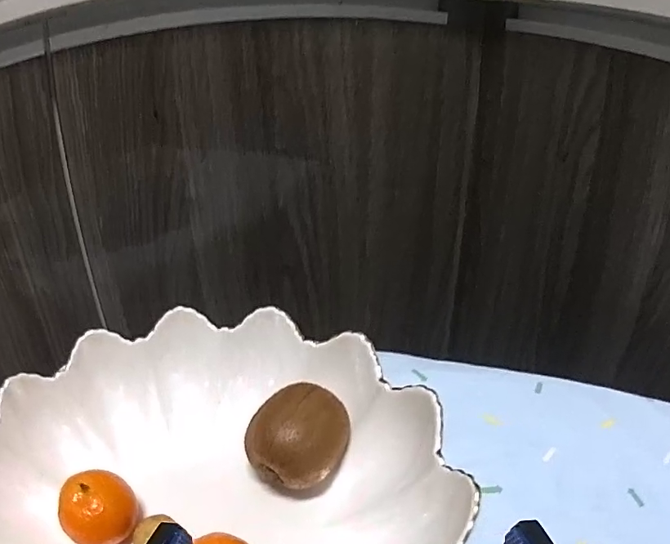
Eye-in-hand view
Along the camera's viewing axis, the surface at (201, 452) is 29.6 cm out.
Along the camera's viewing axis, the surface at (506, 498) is 26.8 cm out.
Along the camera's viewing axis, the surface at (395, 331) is 66.2 cm out.
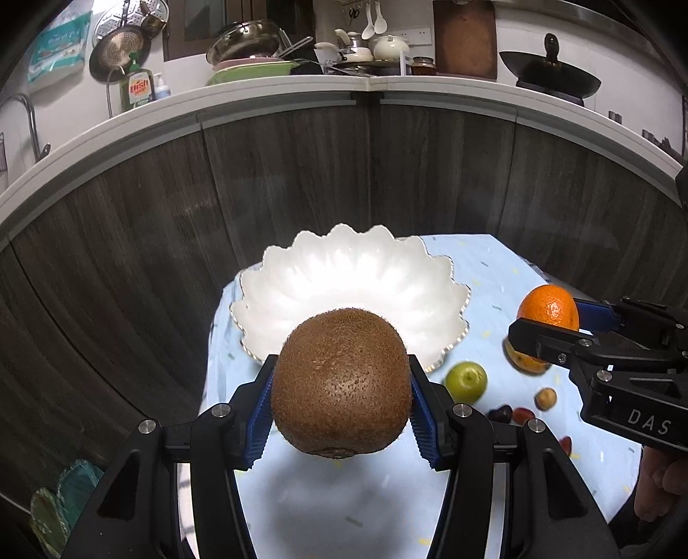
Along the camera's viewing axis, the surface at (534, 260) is 48.4 cm out.
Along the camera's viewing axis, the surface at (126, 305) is 36.3 cm out.
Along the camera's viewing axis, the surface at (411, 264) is 38.4 cm out.
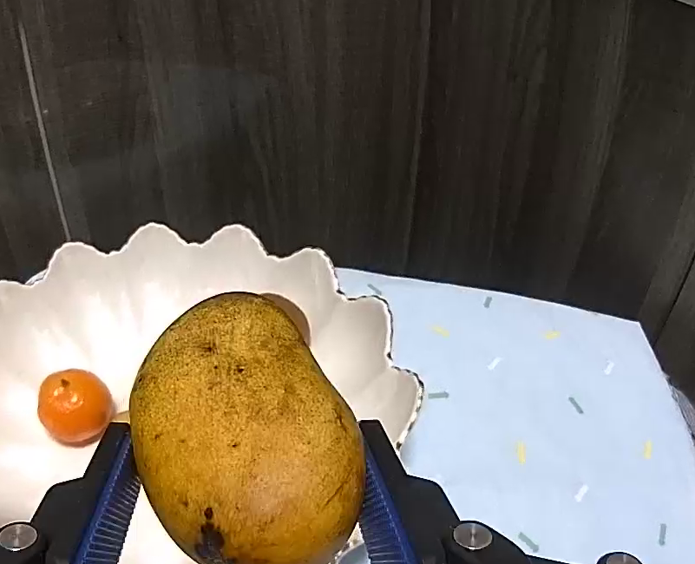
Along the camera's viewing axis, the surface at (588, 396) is 35.4 cm out.
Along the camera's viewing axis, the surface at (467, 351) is 38.5 cm out.
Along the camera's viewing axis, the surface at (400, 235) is 75.5 cm out.
